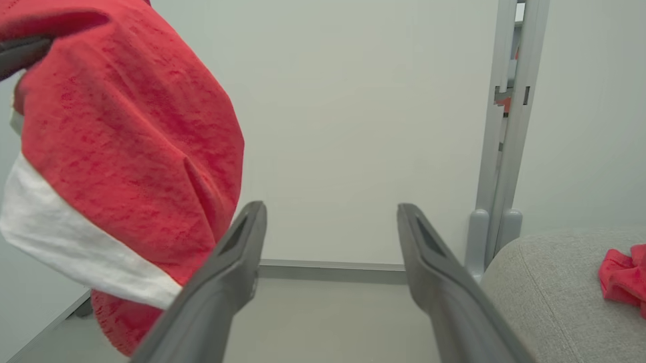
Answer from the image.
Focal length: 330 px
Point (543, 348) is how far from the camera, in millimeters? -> approx. 303 millimeters
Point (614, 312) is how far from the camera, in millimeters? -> approx. 289 millimeters
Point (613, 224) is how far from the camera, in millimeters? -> approx. 650 millimeters
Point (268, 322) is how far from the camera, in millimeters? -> approx. 740 millimeters
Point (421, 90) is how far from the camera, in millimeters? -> approx. 624 millimeters
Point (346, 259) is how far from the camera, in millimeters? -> approx. 801 millimeters
